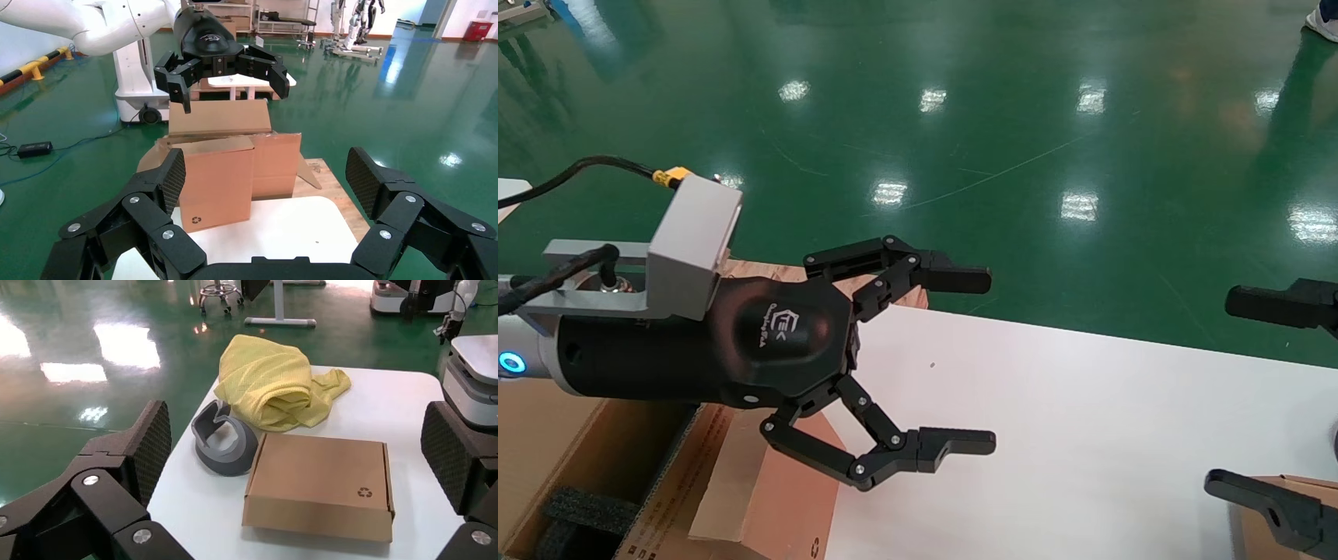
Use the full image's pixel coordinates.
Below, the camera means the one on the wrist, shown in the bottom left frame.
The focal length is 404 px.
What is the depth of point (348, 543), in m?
0.62
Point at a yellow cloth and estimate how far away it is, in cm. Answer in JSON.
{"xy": [279, 384], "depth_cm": 93.1}
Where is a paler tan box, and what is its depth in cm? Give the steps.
Location: (320, 482)
Edges: (250, 480), (390, 492)
Span in pixels = √((390 - 250)² + (492 - 480)²) = 141 px
Actual span ≈ 23.3 cm
Depth = focal length × actual span / span in pixels = 404 × 23.3 / 141 = 66.8 cm
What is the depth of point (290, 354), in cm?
103.9
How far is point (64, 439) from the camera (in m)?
2.19
